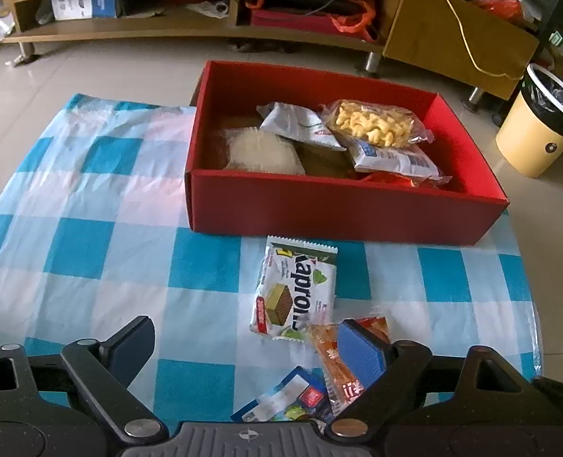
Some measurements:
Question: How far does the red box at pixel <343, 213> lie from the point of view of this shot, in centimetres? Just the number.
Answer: 27.7

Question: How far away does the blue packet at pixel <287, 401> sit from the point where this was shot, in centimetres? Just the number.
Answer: 21.7

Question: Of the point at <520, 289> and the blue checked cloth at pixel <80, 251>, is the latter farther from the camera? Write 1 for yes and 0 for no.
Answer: 0

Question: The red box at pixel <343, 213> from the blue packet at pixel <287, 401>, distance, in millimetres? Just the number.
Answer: 148

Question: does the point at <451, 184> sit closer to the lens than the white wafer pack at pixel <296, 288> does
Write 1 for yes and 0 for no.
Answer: 0

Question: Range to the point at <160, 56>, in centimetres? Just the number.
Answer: 90.1

